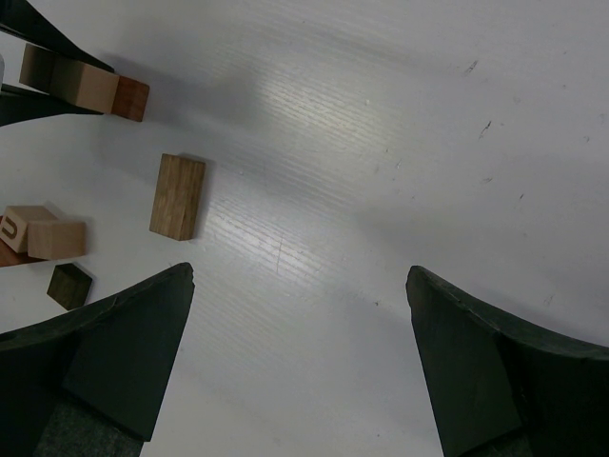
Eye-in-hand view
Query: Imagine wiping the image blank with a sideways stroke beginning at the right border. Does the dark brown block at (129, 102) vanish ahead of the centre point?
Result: No
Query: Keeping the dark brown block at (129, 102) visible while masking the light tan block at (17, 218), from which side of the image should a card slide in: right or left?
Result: Left
